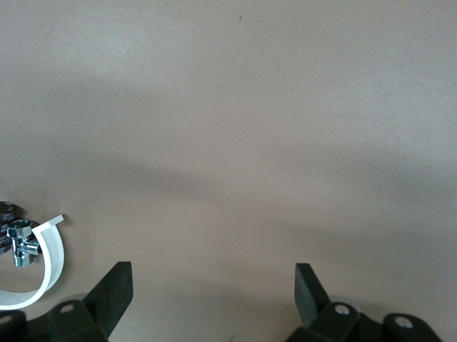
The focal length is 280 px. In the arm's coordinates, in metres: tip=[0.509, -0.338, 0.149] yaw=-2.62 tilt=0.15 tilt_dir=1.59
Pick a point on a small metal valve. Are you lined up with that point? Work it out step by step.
Small metal valve: pixel (22, 241)
Where the gripper would land: (231, 198)
Gap right in the picture ≈ -0.255 m
Gap up in the picture ≈ -0.053 m
Picture right, in the arm's axes = (cos(yaw), sin(yaw)) = (cos(-2.62), sin(-2.62)) = (-0.867, -0.498)
Picture up, in the arm's axes = (-sin(yaw), cos(yaw)) = (0.498, -0.867)
Move = gap right × picture right + gap up × picture up = -0.255 × (-0.867, -0.498) + (-0.053) × (0.498, -0.867) = (0.195, 0.173) m
Goal = tip + move = (0.509, -0.338) + (0.195, 0.173) = (0.704, -0.165) m
Length of the move = √(0.195² + 0.173²) = 0.261 m
Lined up (within 0.02 m)? 0.261 ≥ 0.02, so no
